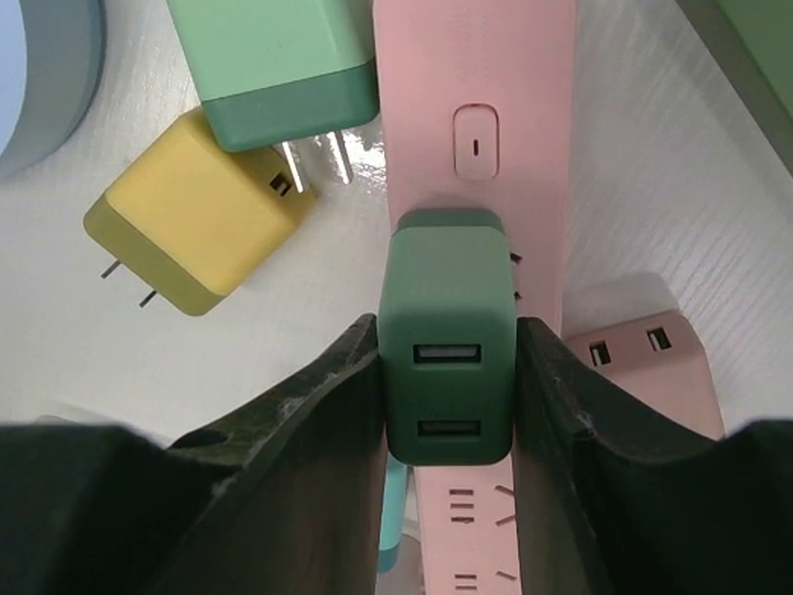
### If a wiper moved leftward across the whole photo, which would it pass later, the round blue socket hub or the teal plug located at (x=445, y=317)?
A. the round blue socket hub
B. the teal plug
A

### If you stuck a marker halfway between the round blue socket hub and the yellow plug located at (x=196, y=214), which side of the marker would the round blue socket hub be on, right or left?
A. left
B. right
A

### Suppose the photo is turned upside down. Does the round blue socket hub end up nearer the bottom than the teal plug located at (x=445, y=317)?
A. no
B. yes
B

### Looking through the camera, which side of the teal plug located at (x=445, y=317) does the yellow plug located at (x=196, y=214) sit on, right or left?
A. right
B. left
B

